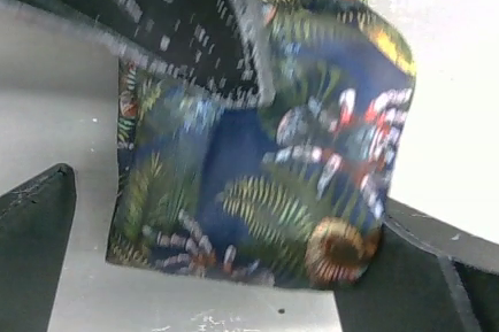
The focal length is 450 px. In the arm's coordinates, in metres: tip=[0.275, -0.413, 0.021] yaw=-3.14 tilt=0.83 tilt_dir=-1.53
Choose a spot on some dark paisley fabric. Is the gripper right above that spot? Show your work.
Dark paisley fabric: pixel (267, 195)
Where the gripper would land: (192, 174)
Gap right in the image: about 0.018 m
Gap up in the image: about 0.005 m (measured in the arm's xy plane; from this camera angle, the point appears below the landing spot)
Image right, in the arm's axes = (cos(yaw), sin(yaw)) = (cos(-3.14), sin(-3.14)) = (-1.000, -0.002)
Image up, in the arm's axes = (-sin(yaw), cos(yaw)) = (0.002, -1.000)
Move = gap right * image right + gap up * image up = 0.018 * (-1.000, -0.002) + 0.005 * (0.002, -1.000) = (-0.018, -0.005) m
Goal = tip + move = (0.275, -0.413) + (-0.018, -0.005) = (0.257, -0.418) m
Distance to move = sqrt((-0.018)^2 + (-0.005)^2) = 0.019 m
Lined up (within 0.02 m)? 0.019 < 0.02, so yes
